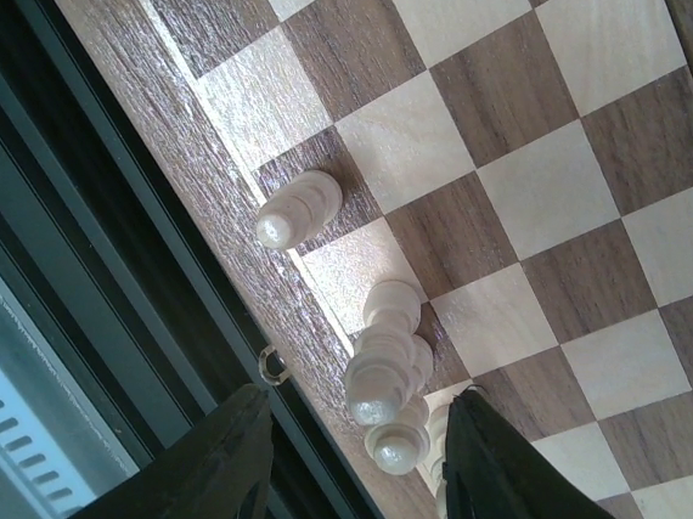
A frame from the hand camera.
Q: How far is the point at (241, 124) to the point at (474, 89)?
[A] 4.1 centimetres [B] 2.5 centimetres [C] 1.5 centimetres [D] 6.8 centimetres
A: D
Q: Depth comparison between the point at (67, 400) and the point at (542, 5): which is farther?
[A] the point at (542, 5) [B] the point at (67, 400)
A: B
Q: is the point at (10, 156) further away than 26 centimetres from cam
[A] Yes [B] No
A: B
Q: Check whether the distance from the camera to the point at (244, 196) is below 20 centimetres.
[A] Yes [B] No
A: A
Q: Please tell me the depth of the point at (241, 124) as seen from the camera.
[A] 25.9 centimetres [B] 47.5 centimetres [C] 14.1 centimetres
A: C
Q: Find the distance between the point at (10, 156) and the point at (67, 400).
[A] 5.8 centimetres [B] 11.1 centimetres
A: B
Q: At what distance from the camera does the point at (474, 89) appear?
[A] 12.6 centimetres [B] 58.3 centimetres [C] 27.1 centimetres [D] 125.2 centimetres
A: A
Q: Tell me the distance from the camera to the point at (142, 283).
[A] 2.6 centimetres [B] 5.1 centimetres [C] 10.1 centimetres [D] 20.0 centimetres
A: D
